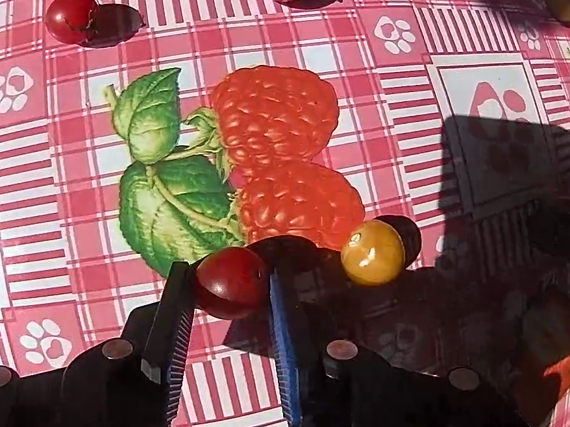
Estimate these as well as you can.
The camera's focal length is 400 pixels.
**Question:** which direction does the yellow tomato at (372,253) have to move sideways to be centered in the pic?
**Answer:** left

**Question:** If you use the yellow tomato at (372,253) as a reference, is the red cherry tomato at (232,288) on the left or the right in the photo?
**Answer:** left

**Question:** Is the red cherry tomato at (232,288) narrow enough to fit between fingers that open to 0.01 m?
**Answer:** no

